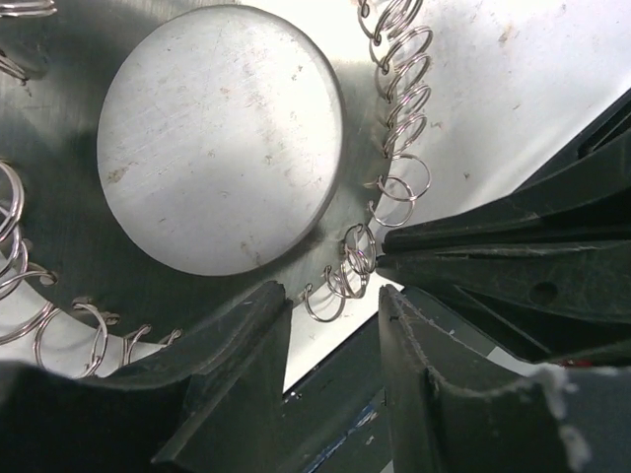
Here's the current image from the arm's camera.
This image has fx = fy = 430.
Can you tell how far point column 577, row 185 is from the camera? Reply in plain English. I'd say 132 millimeters.
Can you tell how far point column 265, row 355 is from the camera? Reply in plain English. I'd say 108 millimeters.
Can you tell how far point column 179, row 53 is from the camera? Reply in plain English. I'd say 122 millimeters.
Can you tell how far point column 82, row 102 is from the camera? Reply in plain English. I'd say 113 millimeters.
